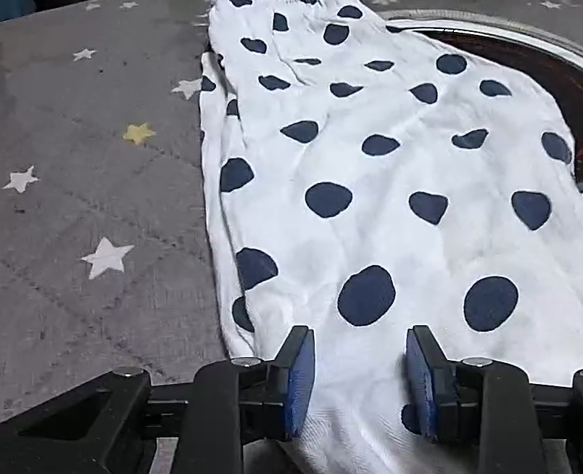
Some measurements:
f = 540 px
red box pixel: not visible
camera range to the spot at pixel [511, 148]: 24 cm
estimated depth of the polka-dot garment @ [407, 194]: 23 cm
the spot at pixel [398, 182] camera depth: 24 cm
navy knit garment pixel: no navy knit garment in view
